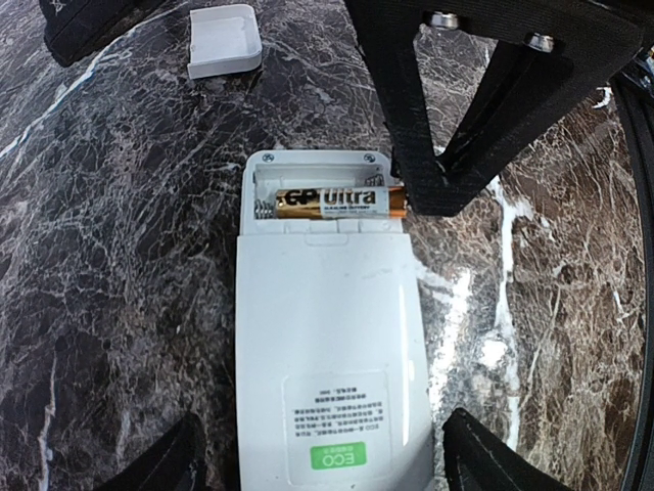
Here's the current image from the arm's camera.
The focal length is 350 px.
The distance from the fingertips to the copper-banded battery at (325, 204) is 3 inches.
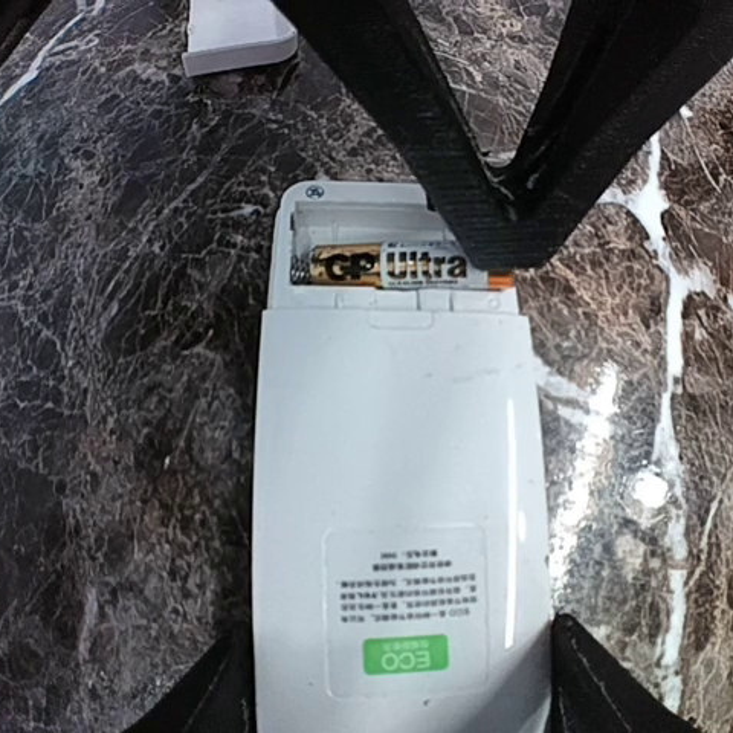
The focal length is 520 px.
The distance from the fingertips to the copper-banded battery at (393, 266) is 3 inches.
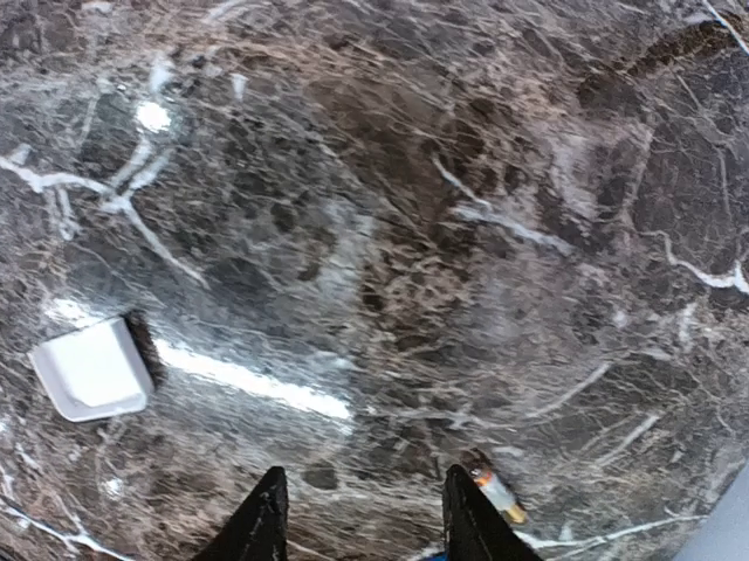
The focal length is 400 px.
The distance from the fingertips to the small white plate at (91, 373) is 5 inches.
